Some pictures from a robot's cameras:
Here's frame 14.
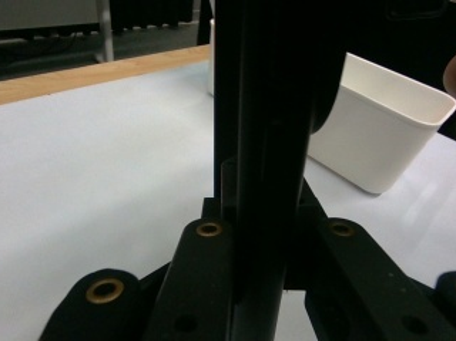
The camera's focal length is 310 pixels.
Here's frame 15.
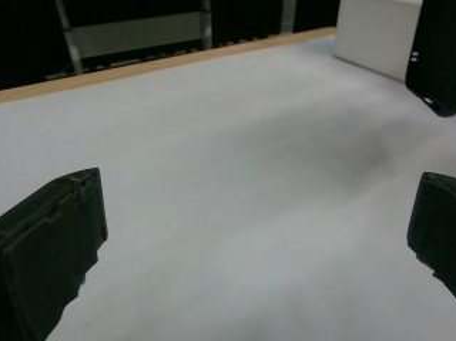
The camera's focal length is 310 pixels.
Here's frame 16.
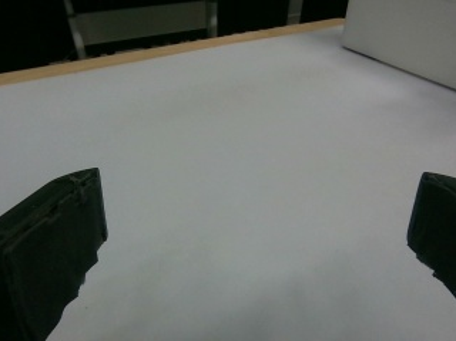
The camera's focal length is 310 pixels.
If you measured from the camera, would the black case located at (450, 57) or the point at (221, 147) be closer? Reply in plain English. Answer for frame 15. The black case located at (450, 57), by the look of it.
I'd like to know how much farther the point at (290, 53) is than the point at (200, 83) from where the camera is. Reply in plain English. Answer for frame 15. Estimated 10.1 cm.
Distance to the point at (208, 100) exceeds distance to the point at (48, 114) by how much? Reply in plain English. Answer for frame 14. Something like 8.1 cm.
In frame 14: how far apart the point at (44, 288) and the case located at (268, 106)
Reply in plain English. Roughly 20.9 cm.
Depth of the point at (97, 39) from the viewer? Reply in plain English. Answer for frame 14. 208.2 cm or so.
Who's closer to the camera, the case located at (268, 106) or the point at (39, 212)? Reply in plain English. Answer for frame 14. The case located at (268, 106), it seems.
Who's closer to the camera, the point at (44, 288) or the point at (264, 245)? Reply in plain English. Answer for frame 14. The point at (264, 245) sits closer.
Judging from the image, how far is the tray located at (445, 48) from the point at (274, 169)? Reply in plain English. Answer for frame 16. Estimated: 28.4 cm.
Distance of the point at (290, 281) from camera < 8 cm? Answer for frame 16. No.
